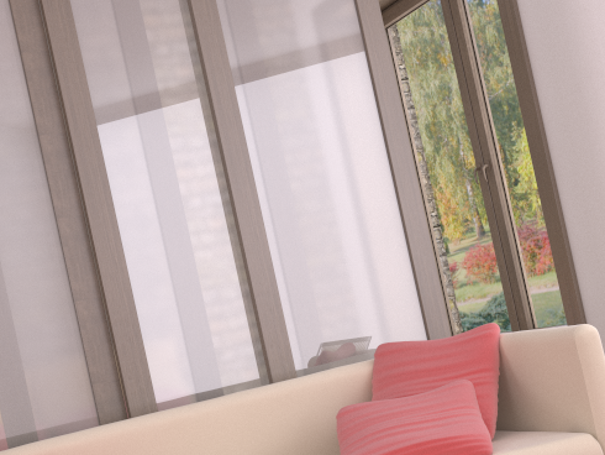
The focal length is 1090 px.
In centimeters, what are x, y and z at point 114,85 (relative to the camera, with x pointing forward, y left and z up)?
(404, 68, 51)

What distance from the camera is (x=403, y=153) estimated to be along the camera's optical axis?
174 inches

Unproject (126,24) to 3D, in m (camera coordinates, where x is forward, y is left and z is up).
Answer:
(4.09, 0.64, 0.74)

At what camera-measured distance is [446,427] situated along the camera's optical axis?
3312mm

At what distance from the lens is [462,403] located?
348 centimetres

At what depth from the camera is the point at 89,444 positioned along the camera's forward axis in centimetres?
349

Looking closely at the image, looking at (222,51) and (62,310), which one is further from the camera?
(222,51)

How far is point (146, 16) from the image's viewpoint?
4130 mm

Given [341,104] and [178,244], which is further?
[341,104]

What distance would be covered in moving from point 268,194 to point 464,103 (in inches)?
102

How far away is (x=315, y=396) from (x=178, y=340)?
1.80ft

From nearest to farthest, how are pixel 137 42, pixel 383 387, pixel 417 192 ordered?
pixel 383 387 < pixel 137 42 < pixel 417 192

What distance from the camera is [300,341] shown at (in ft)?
13.5

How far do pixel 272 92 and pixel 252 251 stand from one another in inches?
24.7

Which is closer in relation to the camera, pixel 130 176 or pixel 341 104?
pixel 130 176

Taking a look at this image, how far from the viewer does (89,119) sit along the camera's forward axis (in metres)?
3.97

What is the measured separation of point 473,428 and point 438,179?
3.71m

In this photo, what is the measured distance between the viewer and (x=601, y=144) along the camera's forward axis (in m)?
4.99

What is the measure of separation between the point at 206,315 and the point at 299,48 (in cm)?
111

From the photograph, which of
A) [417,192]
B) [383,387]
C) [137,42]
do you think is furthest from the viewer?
[417,192]

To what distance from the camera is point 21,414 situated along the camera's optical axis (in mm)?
3763

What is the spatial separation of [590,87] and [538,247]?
4.26 ft

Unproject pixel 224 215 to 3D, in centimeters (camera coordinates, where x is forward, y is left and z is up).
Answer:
(413, 29, 4)
